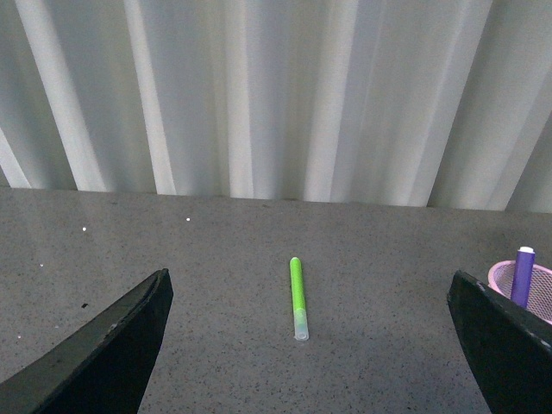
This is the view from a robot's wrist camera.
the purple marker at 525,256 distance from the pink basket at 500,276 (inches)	1.3
